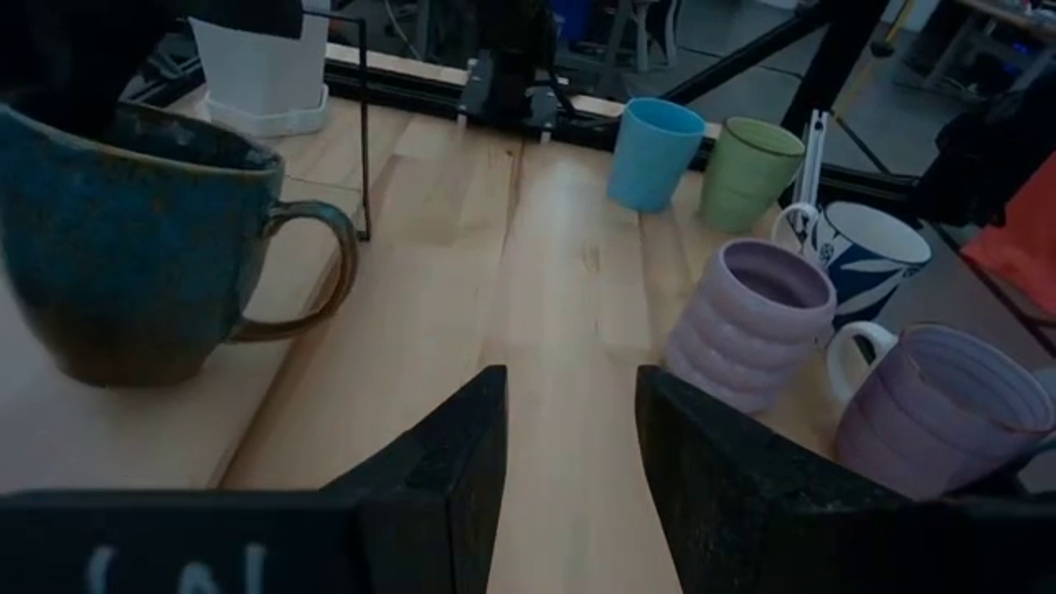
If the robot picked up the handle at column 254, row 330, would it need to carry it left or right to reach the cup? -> Right.
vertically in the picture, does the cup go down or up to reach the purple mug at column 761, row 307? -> Down.
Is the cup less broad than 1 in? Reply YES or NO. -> NO.
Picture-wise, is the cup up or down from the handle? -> Up.
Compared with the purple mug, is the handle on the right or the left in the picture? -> Left.
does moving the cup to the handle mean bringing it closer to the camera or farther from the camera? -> Closer.
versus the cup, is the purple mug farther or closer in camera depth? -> Closer.
